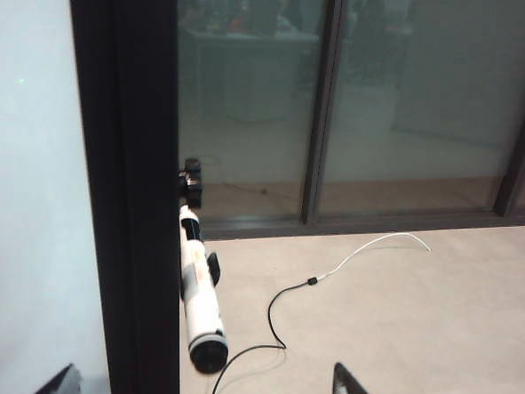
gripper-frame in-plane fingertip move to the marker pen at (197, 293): left by 1.5 centimetres / down by 4.6 centimetres
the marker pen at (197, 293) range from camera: 18.4 centimetres
